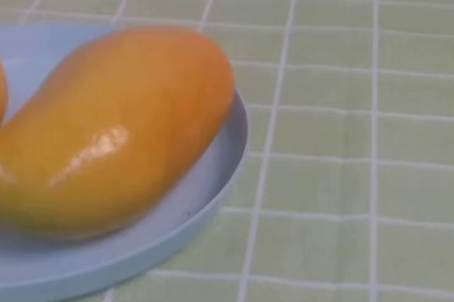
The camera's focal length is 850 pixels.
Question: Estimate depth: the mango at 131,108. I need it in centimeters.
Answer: About 30.7 cm.

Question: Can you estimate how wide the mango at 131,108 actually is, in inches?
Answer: About 2.5 in.

